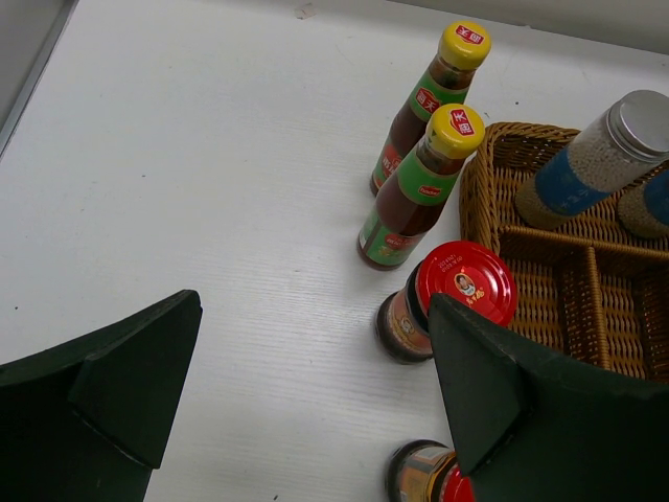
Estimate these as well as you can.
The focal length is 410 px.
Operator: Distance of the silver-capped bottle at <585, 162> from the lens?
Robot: From the lens, the silver-capped bottle at <585, 162> is about 339 mm away.
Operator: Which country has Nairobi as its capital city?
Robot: Kenya
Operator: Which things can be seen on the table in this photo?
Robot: There are two sauce bottles, two jars, and a wicker basket holding two clear containers.
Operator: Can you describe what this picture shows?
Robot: A gripper with two dark fingers is held above a pale table with sauce bottles, jars and a divided woven basket along the right side.
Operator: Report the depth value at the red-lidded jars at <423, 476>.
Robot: The camera sees the red-lidded jars at <423, 476> at a depth of 260 mm.
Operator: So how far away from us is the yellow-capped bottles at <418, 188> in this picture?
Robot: The z-distance from the camera to the yellow-capped bottles at <418, 188> is 280 mm.
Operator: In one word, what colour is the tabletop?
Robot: White
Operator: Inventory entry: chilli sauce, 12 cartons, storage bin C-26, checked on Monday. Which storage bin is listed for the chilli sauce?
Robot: The chilli sauce is listed in storage bin C-26.
